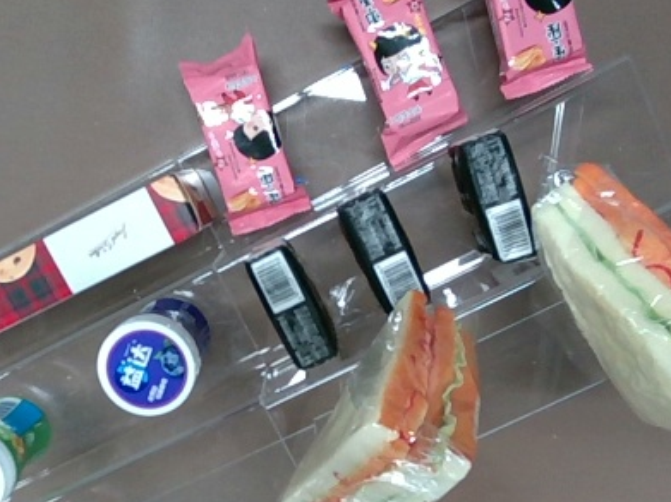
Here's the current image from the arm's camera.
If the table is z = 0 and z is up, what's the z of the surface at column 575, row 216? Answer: 17.4 cm
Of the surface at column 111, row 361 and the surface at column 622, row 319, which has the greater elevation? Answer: The surface at column 622, row 319
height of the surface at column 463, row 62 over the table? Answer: 0.0 cm
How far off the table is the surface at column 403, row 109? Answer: 6.5 cm
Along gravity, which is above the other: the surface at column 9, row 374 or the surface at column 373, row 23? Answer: The surface at column 373, row 23
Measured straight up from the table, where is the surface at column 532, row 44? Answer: 6.6 cm
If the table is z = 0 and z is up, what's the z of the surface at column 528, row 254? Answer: 14.4 cm
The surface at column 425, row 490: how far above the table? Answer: 24.6 cm
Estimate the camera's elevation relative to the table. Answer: 52.0 cm
